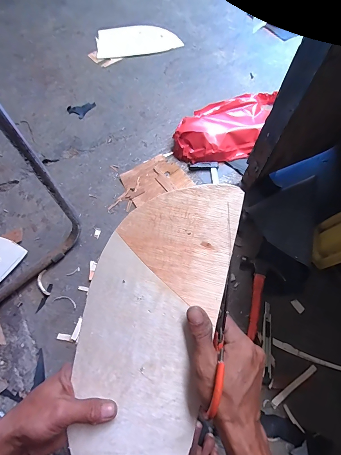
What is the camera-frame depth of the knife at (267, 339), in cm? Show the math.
Edge pixels: (265, 302), (268, 386)
True span across the line of sight ≈ 17.2 cm
Apparent span = √((268 − 265)² + (386 − 302)²) = 84 px
Focal length ≈ 270 px
Depth = focal length × true span / apparent span = 270 × 17.2 / 84 = 55.3 cm
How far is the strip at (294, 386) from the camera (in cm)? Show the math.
Edge pixels: (272, 405), (315, 366)
True span across the line of sight ≈ 11.4 cm
Apparent span = √((315 − 272)² + (405 − 366)²) = 58 px
Depth = focal length × true span / apparent span = 270 × 11.4 / 58 = 53.1 cm
